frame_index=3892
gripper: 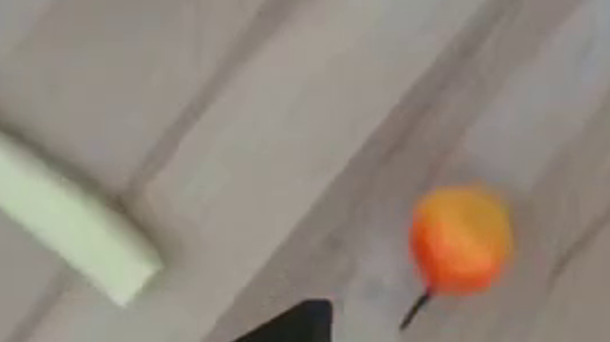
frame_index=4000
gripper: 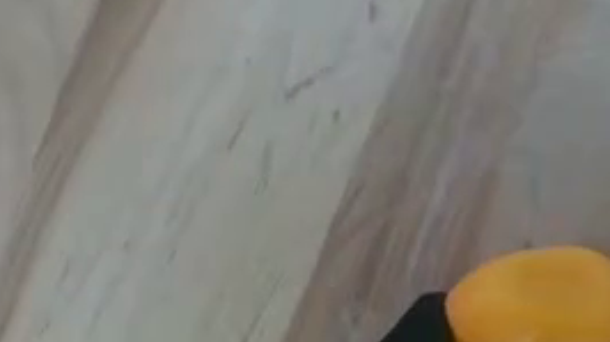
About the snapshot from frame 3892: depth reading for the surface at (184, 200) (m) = 0.239
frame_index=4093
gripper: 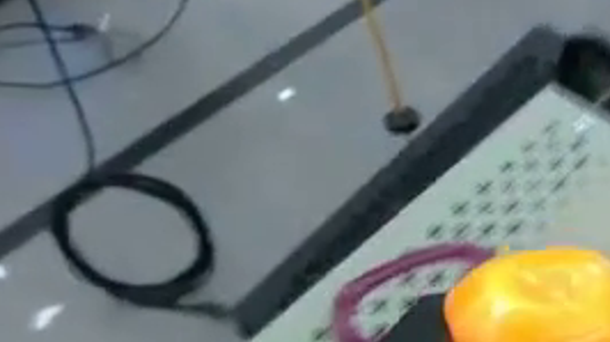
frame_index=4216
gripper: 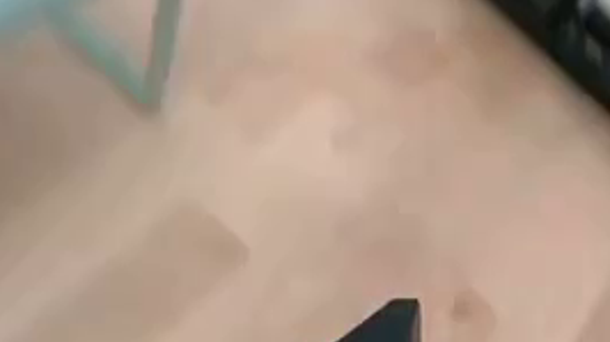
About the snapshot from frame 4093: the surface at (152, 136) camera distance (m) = 1.814
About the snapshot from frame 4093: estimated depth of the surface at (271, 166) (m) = 1.684
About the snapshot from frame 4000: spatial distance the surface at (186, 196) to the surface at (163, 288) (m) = 0.015
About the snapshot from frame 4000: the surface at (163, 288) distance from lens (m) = 0.123
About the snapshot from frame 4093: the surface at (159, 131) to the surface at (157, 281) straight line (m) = 0.423
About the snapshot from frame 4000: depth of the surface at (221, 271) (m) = 0.120
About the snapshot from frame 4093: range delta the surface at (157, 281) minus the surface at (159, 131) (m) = -0.294
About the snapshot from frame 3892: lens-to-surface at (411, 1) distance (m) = 0.215
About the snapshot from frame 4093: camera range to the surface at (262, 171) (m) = 1.679
